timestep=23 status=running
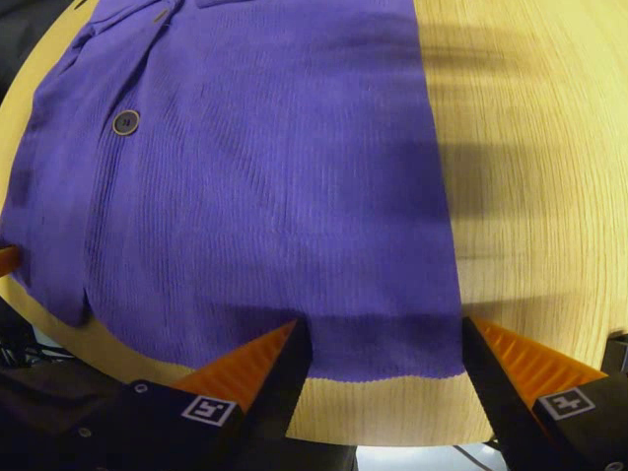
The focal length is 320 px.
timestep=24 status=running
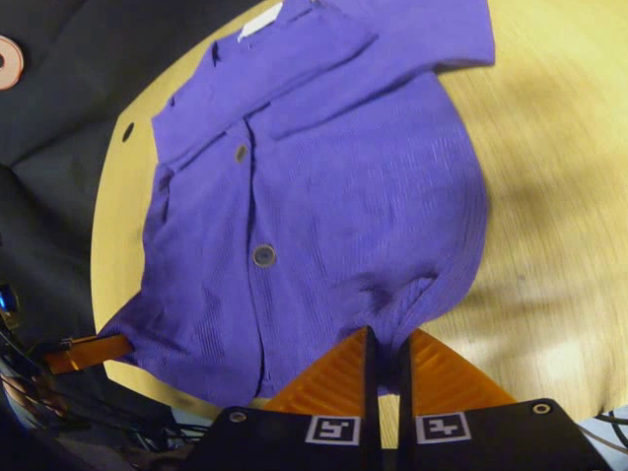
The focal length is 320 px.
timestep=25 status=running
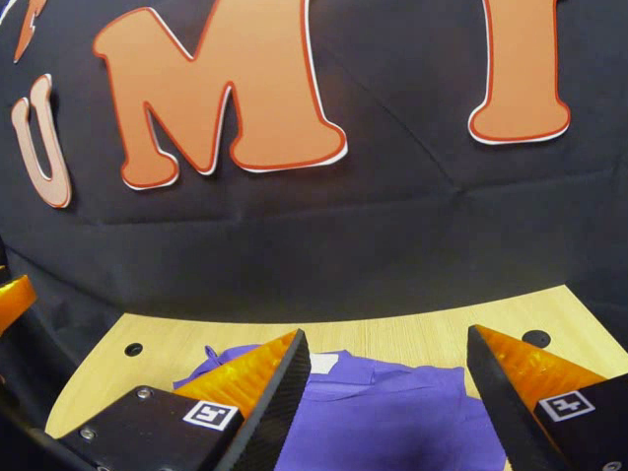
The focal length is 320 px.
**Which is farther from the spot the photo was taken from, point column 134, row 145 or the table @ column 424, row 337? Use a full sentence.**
Between the table @ column 424, row 337 and point column 134, row 145, the one that lies farther from the camera is the table @ column 424, row 337.

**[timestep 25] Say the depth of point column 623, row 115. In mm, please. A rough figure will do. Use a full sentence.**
From the lens, point column 623, row 115 is about 270 mm away.

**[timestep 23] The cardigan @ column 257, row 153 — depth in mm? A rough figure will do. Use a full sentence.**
The depth of the cardigan @ column 257, row 153 is 149 mm.

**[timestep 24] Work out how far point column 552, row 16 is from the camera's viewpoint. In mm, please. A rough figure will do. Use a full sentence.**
As far as I can tell, point column 552, row 16 is 163 mm from the camera.

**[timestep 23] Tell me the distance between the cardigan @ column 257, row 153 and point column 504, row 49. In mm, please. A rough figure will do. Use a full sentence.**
The distance separating the cardigan @ column 257, row 153 and point column 504, row 49 is roughly 162 mm.

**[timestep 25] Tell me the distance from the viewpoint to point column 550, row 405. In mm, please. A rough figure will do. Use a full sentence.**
Point column 550, row 405 appears at a camera distance of 58 mm.

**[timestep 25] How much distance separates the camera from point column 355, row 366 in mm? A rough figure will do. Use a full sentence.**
Seen from the camera, point column 355, row 366 lies at a depth of 493 mm.

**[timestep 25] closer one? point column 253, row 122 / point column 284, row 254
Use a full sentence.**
Comparing point column 253, row 122 and point column 284, row 254, the smaller distance from the camera belongs to point column 253, row 122.

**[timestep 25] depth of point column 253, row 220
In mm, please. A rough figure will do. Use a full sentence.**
Point column 253, row 220 lies at roughly 463 mm from the camera.

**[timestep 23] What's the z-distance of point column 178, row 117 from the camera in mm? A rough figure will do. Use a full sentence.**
The depth of point column 178, row 117 is 160 mm.

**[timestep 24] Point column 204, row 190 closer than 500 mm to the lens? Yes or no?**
yes

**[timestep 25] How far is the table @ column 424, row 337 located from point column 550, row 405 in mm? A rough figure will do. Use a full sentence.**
Going straight from the table @ column 424, row 337 to point column 550, row 405 covers 527 mm.

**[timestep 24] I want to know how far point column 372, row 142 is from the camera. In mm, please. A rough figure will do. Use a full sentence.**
As far as I can tell, point column 372, row 142 is 226 mm from the camera.

